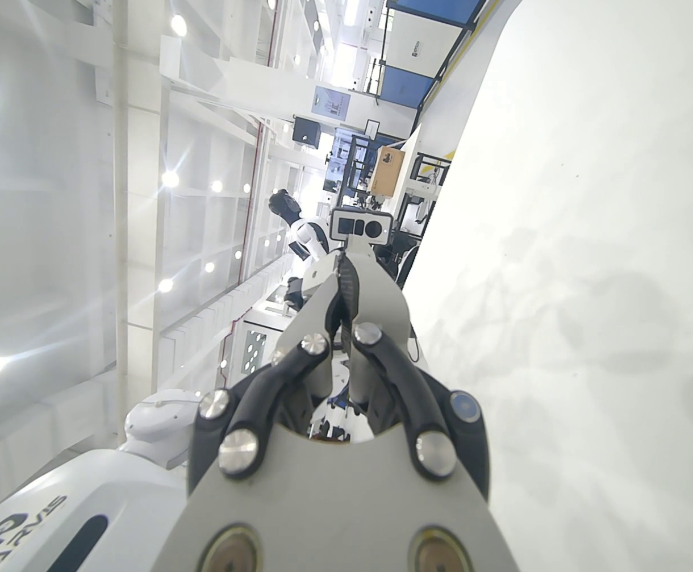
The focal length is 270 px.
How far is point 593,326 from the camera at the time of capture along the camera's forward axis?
0.550 feet

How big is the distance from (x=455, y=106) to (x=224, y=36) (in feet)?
12.279

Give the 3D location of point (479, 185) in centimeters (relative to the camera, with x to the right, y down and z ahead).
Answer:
(20.5, -15.4, 38.4)

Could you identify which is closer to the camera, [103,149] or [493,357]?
[493,357]

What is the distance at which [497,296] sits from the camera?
0.906 ft

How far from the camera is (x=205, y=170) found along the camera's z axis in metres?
4.154

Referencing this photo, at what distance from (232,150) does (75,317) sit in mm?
3487

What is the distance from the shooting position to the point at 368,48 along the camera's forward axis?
14.316 ft

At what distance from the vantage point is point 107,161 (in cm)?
286.6

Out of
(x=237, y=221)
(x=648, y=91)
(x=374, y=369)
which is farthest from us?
(x=237, y=221)

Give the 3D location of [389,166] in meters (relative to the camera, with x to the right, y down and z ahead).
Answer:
(0.283, -0.763, 1.597)

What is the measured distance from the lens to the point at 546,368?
0.195 meters

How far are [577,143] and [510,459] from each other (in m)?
0.271

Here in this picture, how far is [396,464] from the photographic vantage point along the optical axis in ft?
0.192

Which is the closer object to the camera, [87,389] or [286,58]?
[87,389]

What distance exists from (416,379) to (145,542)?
422 mm

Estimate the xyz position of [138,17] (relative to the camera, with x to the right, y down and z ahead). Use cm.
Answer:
(-215.1, -277.4, 250.5)

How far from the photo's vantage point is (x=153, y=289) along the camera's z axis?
11.141 ft

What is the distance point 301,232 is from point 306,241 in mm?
76

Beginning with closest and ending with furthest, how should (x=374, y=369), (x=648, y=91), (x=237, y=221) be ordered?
1. (x=374, y=369)
2. (x=648, y=91)
3. (x=237, y=221)

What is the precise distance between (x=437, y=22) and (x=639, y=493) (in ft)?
13.420

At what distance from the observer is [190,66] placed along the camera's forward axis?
2888 millimetres

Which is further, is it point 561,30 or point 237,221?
point 237,221
